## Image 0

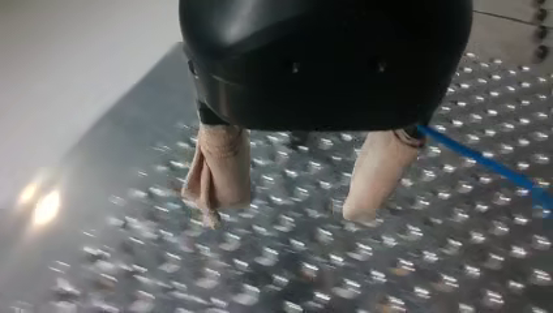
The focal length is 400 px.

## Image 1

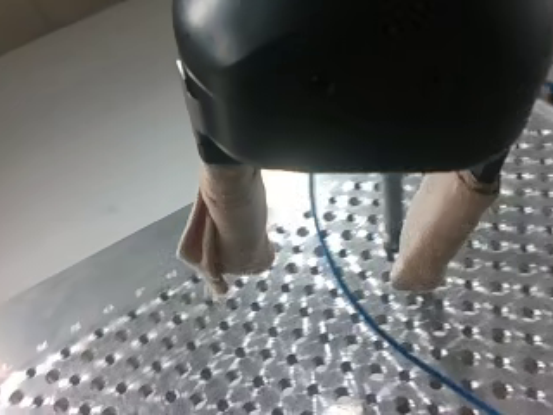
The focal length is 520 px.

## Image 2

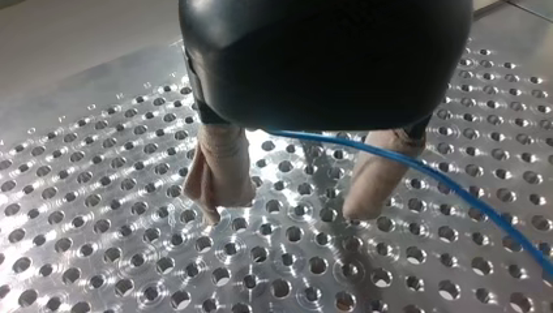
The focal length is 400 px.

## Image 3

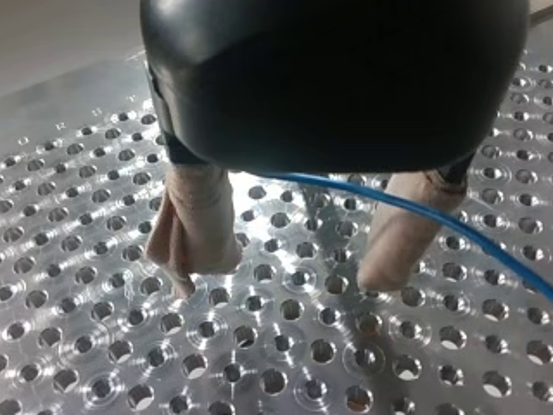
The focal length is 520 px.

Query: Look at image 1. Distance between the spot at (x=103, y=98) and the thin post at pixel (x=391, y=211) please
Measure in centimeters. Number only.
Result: 163.0
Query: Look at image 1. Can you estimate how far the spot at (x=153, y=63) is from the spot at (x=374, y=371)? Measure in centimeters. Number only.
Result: 175.0
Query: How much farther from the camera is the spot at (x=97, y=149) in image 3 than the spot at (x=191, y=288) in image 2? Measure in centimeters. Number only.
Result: 8.6
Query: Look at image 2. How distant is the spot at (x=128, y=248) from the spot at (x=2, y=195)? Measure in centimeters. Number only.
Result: 9.3
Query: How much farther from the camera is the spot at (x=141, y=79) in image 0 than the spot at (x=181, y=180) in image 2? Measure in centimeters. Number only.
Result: 4.4
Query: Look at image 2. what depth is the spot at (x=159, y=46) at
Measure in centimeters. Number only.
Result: 31.9
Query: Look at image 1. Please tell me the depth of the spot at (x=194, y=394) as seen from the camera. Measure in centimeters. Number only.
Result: 26.5
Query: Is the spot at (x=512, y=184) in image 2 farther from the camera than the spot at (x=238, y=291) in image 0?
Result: Yep.
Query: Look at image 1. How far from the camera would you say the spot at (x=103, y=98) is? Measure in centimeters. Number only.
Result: 174.7
